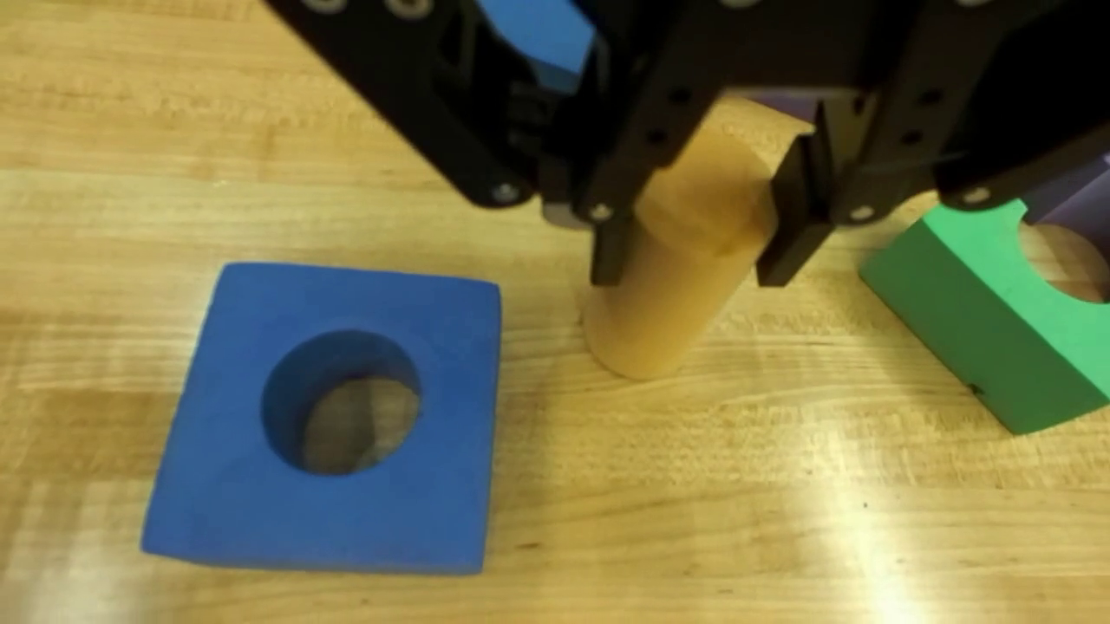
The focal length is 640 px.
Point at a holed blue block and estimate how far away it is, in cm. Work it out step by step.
Pixel: (334, 507)
Endpoints: (177, 408), (492, 433)
Span in pixels = √((492 − 177)² + (433 − 408)²) = 316 px
Physical span ≈ 7.5 cm
Depth = focal length × physical span / span in pixels = 640 × 7.5 / 316 = 15.2 cm
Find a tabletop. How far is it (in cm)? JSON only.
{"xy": [555, 486], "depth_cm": 19.1}
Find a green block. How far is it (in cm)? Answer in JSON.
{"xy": [989, 313], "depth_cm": 20.6}
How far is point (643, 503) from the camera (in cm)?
19.2
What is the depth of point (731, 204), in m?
0.146
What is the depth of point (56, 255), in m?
0.206
